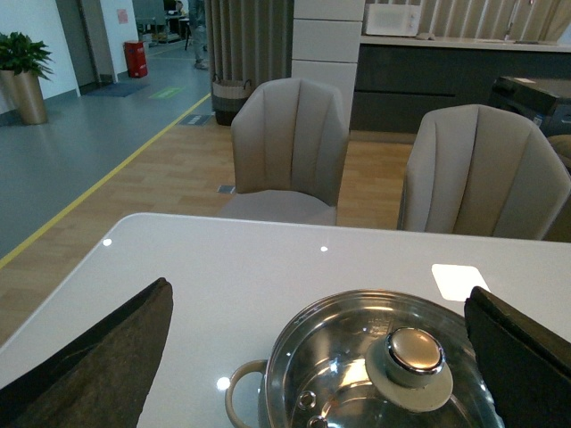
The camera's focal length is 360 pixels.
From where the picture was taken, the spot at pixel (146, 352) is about 85 mm away.
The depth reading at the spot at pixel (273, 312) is 576 mm.
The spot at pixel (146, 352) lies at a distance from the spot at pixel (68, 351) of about 19 mm.
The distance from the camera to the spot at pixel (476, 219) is 1208 mm.
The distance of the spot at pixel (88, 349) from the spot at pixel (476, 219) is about 1333 mm.
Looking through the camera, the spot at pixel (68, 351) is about 70 mm away.
